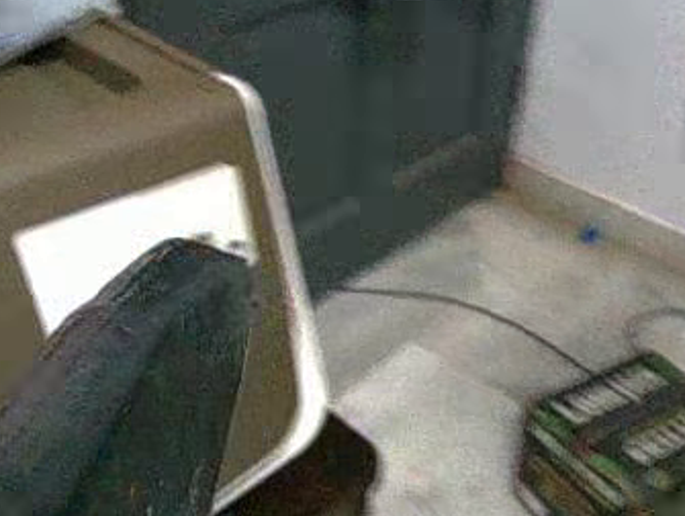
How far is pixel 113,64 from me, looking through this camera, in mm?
422
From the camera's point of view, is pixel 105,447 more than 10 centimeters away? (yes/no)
No
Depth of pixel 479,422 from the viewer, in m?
1.111
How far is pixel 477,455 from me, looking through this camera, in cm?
106.9
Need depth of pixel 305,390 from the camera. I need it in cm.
45.0
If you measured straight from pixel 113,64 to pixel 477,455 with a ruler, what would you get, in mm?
787
